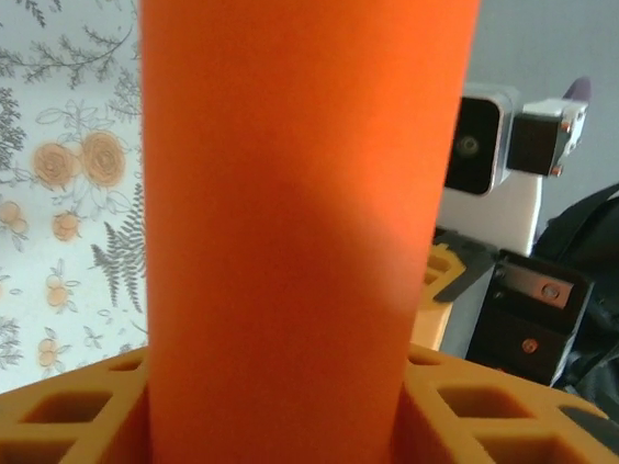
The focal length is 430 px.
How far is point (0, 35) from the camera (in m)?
0.243
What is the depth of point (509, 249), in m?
0.178
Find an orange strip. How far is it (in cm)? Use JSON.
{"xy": [304, 58], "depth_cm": 4.6}
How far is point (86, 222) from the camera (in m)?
0.291
